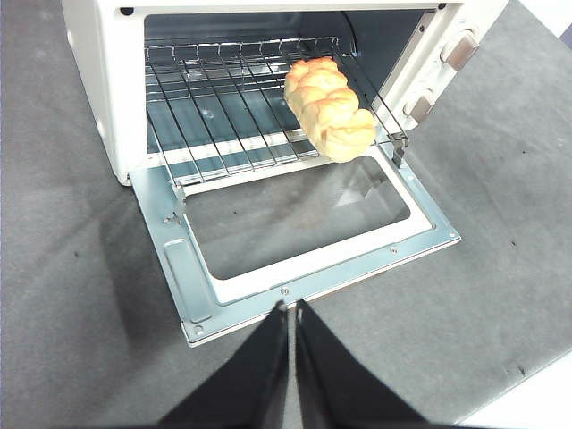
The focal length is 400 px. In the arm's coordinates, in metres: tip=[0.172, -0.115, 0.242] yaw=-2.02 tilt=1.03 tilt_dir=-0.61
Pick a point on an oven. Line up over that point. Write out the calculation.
Oven: at (259, 222)
Going straight down, the gripper lands at: (218, 427)
Gap right in the picture ≈ 0.021 m
Gap up in the picture ≈ 0.184 m
Picture right, in the arm's axes = (cos(yaw), sin(yaw)) = (cos(-2.02), sin(-2.02)) = (-0.434, -0.901)
Picture up, in the arm's axes = (-sin(yaw), cos(yaw)) = (0.901, -0.434)
Move = gap right × picture right + gap up × picture up = 0.021 × (-0.434, -0.901) + 0.184 × (0.901, -0.434) = (0.157, -0.099) m
Goal = tip + move = (0.172, -0.115) + (0.157, -0.099) = (0.329, -0.214) m
Length of the move = √(0.157² + (-0.099)²) = 0.186 m
Lined up already (within 0.02 m)? 0.186 ≥ 0.02, so no
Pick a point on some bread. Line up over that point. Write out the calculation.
Bread: at (340, 129)
Going straight down, the gripper lands at: (218, 427)
Gap right in the picture ≈ 0.070 m
Gap up in the picture ≈ 0.212 m
Picture right, in the arm's axes = (cos(yaw), sin(yaw)) = (cos(-2.02), sin(-2.02)) = (-0.434, -0.901)
Picture up, in the arm's axes = (-sin(yaw), cos(yaw)) = (0.901, -0.434)
Move = gap right × picture right + gap up × picture up = 0.070 × (-0.434, -0.901) + 0.212 × (0.901, -0.434) = (0.161, -0.155) m
Goal = tip + move = (0.172, -0.115) + (0.161, -0.155) = (0.333, -0.270) m
Length of the move = √(0.161² + (-0.155)²) = 0.223 m
Lined up already (within 0.02 m)? 0.223 ≥ 0.02, so no
